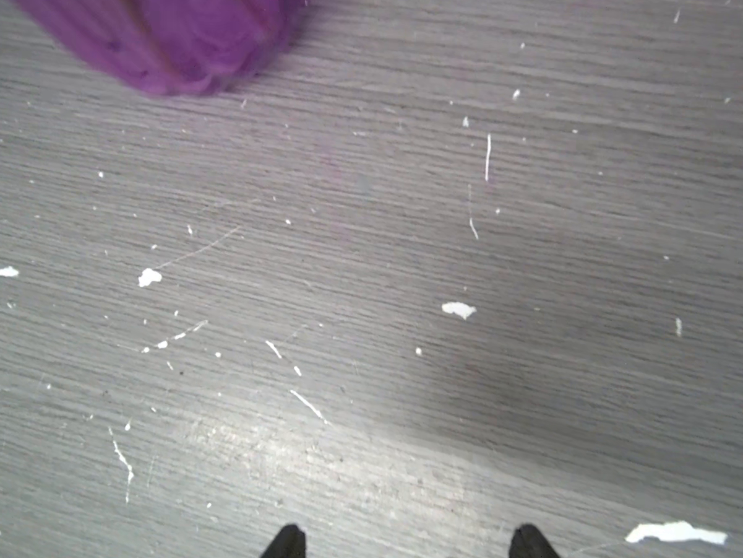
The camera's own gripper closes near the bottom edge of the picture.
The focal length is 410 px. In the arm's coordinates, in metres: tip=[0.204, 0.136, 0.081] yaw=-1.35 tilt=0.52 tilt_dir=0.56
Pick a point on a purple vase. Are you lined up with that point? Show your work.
Purple vase: pixel (175, 10)
Going straight down, the gripper lands at: (443, 445)
Offset right in the image ~ -0.093 m
Offset up in the image ~ 0.152 m
Image right, in the arm's axes = (cos(yaw), sin(yaw)) = (cos(-1.35), sin(-1.35)) = (0.219, -0.976)
Image up, in the arm's axes = (-sin(yaw), cos(yaw)) = (0.976, 0.219)
Move = offset right * image right + offset up * image up = -0.093 * (0.219, -0.976) + 0.152 * (0.976, 0.219) = (0.128, 0.124) m
New position = tip + move = (0.204, 0.136) + (0.128, 0.124) = (0.332, 0.260) m
Length of the move = sqrt(0.128**2 + 0.124**2) = 0.178 m
Lined up (within 0.02 m)? 0.178 >= 0.02, so no
